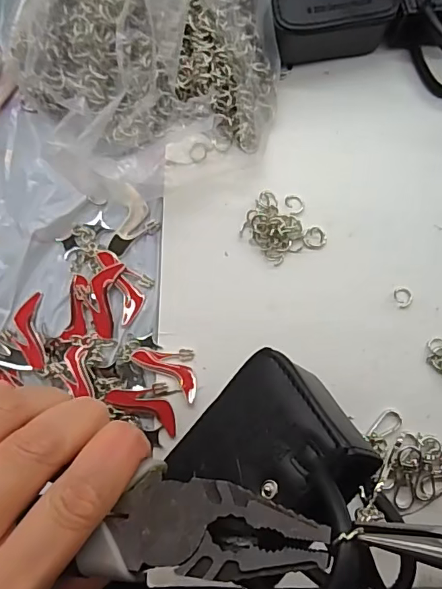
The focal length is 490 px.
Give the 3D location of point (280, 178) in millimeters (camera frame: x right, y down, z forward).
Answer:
(40, -73, 318)

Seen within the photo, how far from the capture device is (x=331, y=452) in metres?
0.163

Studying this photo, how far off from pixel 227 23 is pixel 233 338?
7.42 inches

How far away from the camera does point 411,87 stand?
1.049 ft

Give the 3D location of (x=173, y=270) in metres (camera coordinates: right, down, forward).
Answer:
(-0.028, -0.013, 0.316)

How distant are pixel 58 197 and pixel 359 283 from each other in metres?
0.194

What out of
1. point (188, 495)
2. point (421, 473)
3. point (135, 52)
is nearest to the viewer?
point (188, 495)

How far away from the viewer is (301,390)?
0.182 m

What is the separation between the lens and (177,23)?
0.311m

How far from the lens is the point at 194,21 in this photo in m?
0.311

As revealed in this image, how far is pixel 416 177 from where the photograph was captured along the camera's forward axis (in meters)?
0.313

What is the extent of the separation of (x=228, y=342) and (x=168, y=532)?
6.50 inches

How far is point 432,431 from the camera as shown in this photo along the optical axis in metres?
0.288

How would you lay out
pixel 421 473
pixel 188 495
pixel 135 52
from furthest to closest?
pixel 135 52 > pixel 421 473 > pixel 188 495

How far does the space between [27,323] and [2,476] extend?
180mm

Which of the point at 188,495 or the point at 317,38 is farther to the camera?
the point at 317,38

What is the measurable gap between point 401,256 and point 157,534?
0.231 metres

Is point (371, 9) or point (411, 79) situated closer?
point (371, 9)

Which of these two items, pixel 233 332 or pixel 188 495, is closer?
pixel 188 495

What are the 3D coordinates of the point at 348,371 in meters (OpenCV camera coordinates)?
(0.082, 0.050, 0.298)

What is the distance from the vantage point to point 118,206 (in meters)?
0.324

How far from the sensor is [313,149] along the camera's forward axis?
32.1 cm

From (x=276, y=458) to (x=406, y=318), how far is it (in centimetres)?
16.7
